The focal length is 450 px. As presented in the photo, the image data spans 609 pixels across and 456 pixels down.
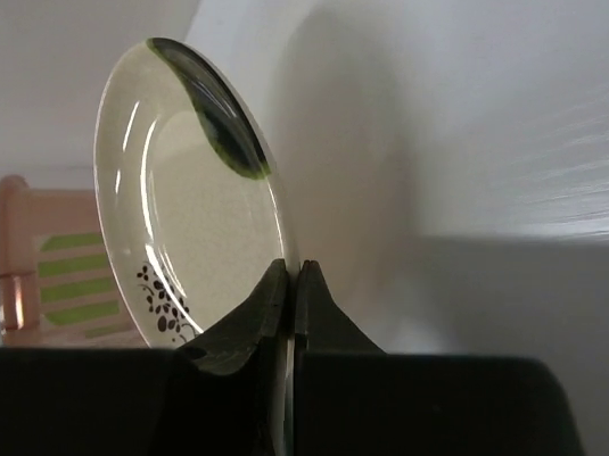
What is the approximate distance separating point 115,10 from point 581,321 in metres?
0.37

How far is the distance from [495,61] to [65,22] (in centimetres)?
35.7

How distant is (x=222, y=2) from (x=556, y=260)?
266 mm

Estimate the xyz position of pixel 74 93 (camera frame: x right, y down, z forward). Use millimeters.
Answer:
(-256, -149, 493)

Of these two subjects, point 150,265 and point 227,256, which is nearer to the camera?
point 227,256

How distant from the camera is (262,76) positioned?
232 mm

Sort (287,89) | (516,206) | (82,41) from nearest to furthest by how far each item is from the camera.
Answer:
(516,206) < (287,89) < (82,41)

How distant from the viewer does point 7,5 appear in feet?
1.03

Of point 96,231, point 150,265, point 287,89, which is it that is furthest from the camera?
point 96,231

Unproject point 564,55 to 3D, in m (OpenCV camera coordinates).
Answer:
(0.052, -0.035, 0.086)

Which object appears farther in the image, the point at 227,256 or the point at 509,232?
the point at 227,256

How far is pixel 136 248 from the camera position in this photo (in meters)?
0.23

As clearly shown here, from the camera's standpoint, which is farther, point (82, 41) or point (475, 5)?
point (82, 41)

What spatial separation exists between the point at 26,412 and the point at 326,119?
0.16 metres

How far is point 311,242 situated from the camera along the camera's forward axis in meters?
0.20

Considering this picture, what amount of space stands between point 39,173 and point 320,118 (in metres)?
0.83

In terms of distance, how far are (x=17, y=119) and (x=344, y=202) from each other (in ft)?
1.81

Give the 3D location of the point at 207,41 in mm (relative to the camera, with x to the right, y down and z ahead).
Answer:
(-70, -136, 321)

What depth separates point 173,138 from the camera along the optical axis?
7.68 inches

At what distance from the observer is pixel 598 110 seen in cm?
8.2

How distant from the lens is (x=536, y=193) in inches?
3.76

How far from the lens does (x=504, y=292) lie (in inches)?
4.18

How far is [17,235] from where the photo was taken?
37.3 centimetres
